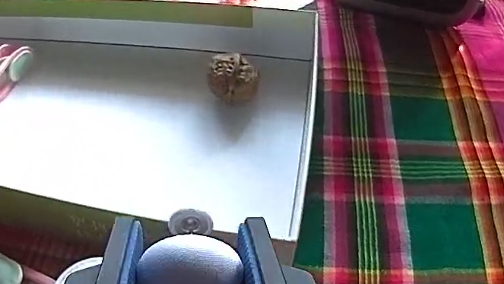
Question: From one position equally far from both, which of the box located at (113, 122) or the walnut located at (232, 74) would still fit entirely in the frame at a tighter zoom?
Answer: The walnut

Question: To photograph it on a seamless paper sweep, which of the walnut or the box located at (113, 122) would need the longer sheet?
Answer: The box

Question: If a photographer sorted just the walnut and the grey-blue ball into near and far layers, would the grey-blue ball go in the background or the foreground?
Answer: The foreground

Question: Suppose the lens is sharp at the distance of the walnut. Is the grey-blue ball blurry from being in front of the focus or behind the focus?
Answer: In front of the focus

